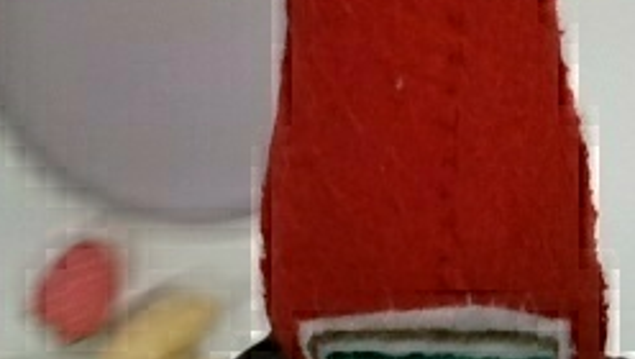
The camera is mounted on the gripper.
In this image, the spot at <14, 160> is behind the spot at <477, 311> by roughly 313 millimetres.
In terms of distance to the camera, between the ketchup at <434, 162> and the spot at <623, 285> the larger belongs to the spot at <623, 285>.
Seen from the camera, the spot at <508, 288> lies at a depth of 125 millimetres.
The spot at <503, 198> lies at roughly 127 millimetres from the camera.
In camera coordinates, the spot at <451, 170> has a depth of 126 millimetres.
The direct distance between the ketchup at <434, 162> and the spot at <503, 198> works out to 13 millimetres.
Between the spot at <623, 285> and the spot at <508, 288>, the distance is 347 millimetres.
